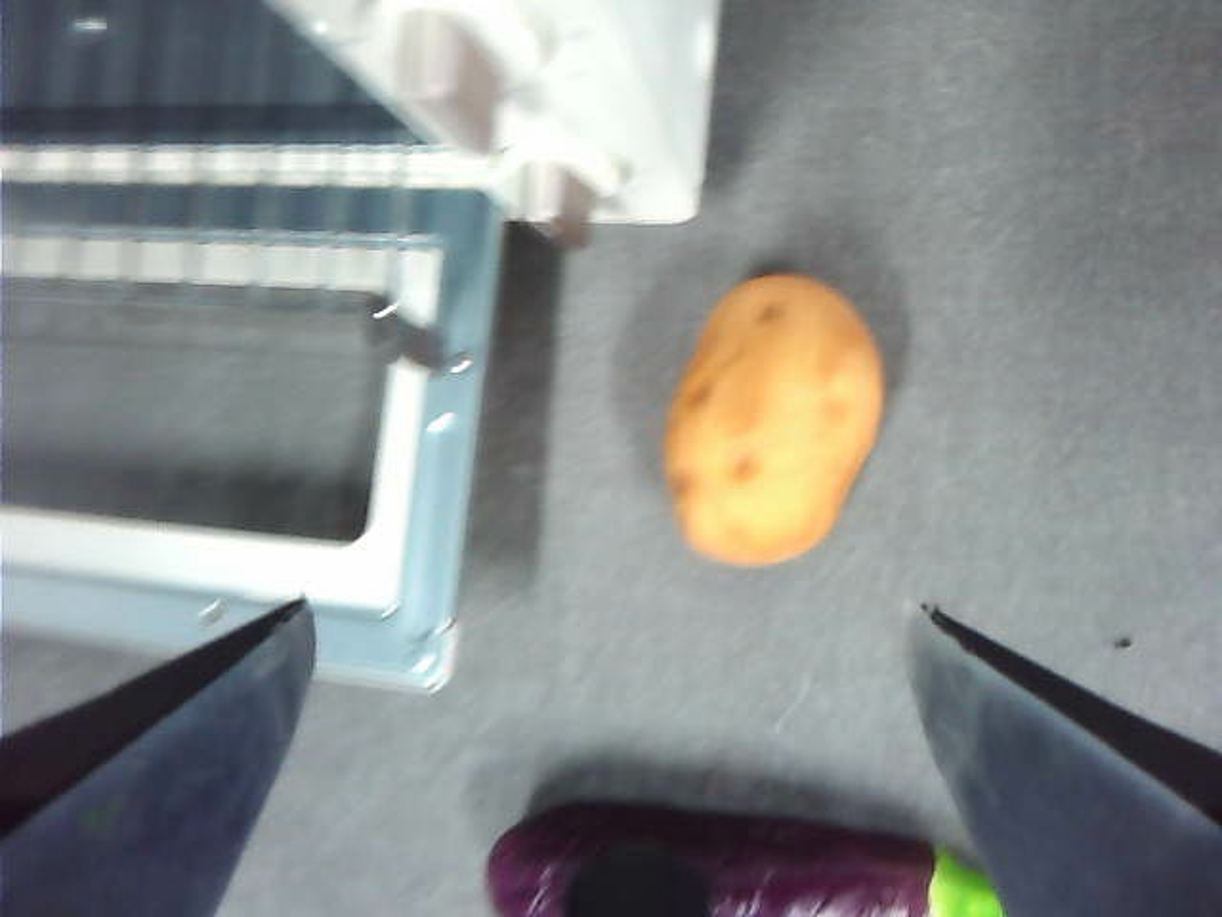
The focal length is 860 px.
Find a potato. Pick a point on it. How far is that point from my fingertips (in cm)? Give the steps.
Where the fingertips would meet: at (625, 621), depth: about 13.4 cm
Potato: at (778, 396), depth: about 25.6 cm
Forward = object depth - fingertip depth = 25.6 - 13.4 = 12.2 cm
Right of the fingertips: about 4.5 cm
Down from the fingertips: about -4.4 cm
Straight-line distance = sqrt(forward^2 + right^2 + down^2) = sqrt(12.2^2 + 4.5^2 + (-4.4)^2) = 13.7 cm
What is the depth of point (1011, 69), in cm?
29.8
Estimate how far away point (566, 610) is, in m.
0.324
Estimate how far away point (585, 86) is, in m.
0.191
